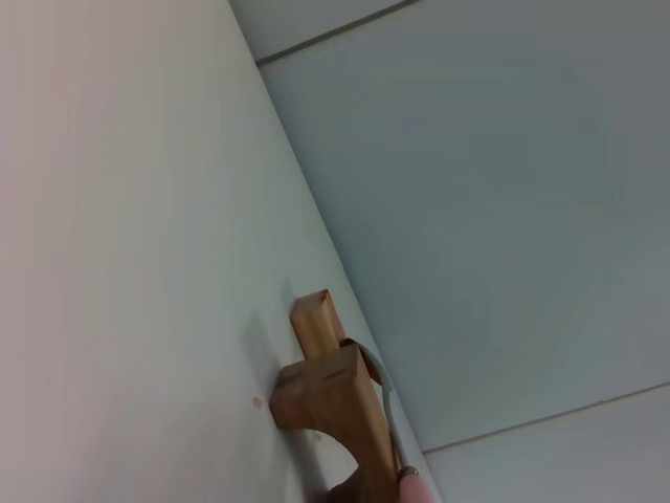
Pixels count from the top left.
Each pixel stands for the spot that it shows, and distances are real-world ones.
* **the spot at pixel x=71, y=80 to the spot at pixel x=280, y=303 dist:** 13 centimetres.
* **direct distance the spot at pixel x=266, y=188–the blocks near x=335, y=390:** 15 centimetres.
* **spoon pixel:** Not in this picture.
